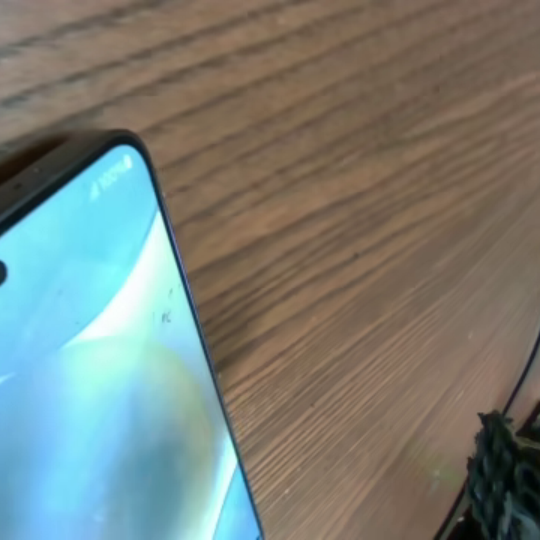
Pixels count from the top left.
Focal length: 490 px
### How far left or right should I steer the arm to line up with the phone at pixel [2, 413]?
left 3.8 cm

